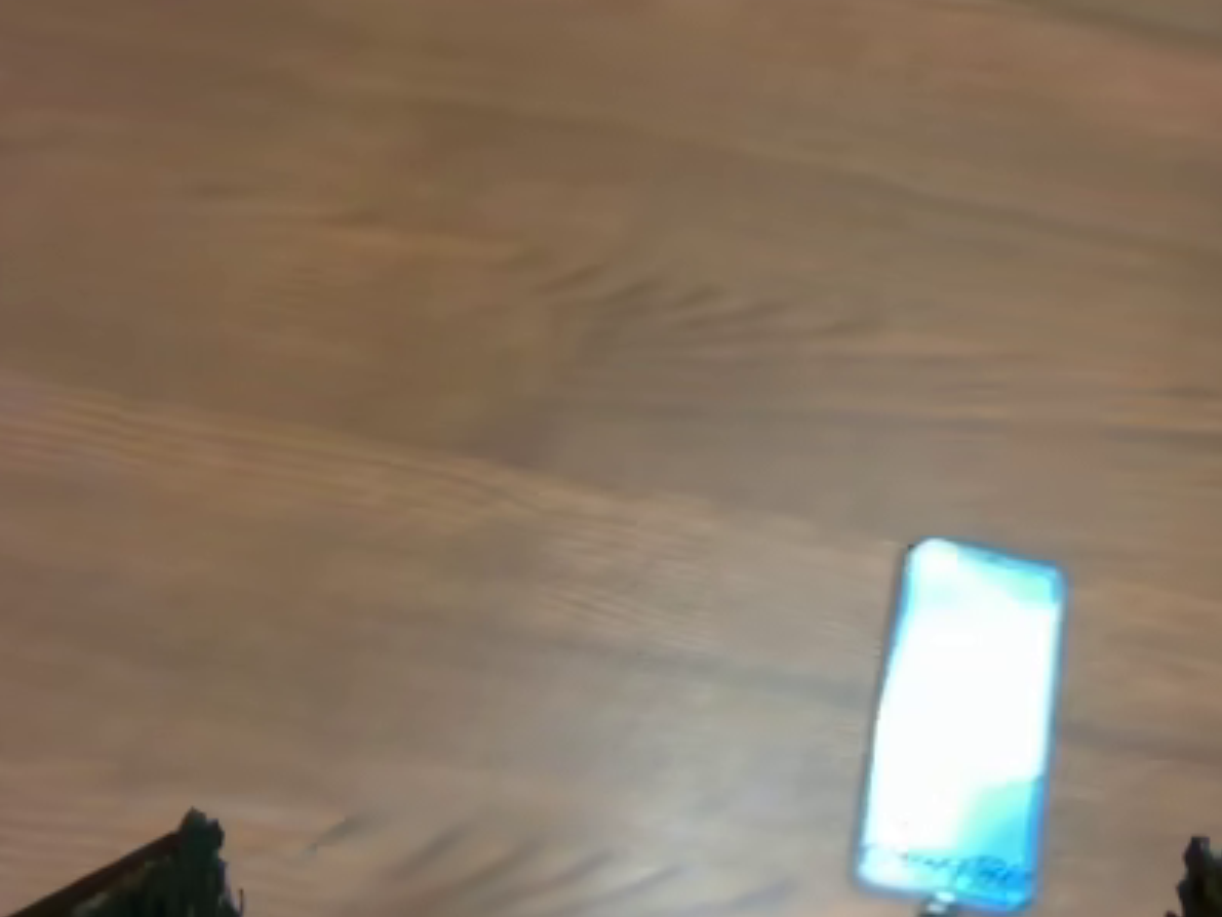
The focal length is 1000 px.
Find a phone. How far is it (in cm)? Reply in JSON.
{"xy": [971, 724], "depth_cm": 44.8}
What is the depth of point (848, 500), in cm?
48.5
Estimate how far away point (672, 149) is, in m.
0.54
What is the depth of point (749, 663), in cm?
45.1
